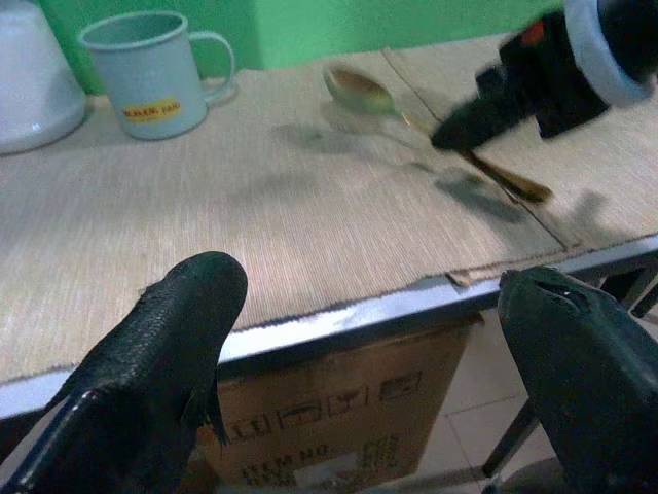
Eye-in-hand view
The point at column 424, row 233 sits 27 cm from the camera.
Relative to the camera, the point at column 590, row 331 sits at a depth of 7 cm.
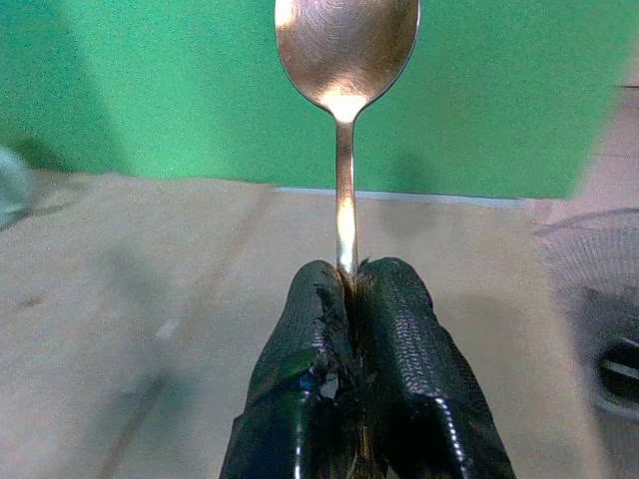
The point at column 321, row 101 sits 12 cm from the camera.
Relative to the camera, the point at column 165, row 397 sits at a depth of 20 cm.
